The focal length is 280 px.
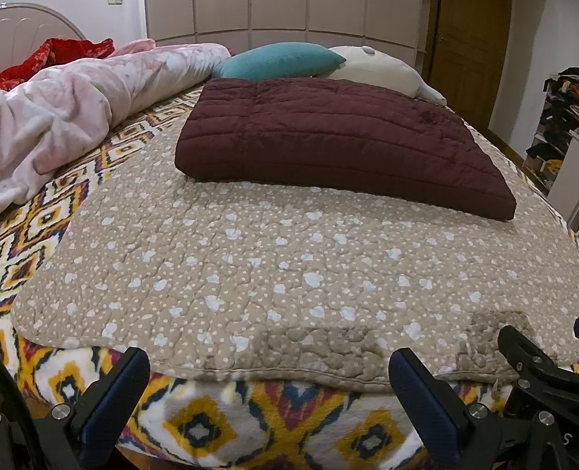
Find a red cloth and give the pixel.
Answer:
(47,60)

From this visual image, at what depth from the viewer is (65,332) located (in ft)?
0.602

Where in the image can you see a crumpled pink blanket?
(10, 131)

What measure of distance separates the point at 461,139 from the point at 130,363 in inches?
22.13

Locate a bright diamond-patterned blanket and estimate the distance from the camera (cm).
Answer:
(272,425), 16.1 cm

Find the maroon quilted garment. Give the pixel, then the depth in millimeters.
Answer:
[332,145], 336 millimeters

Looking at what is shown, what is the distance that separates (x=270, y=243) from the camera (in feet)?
0.955

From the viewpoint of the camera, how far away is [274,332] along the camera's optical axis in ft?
0.680

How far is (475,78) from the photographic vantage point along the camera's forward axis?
2.226 meters

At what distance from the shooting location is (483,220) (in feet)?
1.146

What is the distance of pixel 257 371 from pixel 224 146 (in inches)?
10.67

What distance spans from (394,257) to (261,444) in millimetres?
217

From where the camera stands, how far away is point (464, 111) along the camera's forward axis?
8.177 feet

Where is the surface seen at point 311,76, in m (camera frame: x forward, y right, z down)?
(0.903, 0.086, -0.574)

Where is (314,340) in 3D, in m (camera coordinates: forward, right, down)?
(0.202, 0.020, 0.079)

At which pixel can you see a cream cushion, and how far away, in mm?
[383,69], 851 mm

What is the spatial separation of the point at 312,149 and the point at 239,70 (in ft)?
2.178

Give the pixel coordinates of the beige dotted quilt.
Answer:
(272, 255)

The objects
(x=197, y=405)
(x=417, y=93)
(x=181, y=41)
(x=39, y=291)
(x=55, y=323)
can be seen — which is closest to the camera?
(x=197, y=405)

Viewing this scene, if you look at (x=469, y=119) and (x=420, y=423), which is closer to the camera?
(x=420, y=423)

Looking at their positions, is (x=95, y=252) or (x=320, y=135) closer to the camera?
(x=95, y=252)

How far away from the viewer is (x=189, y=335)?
0.650ft

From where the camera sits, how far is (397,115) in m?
0.384
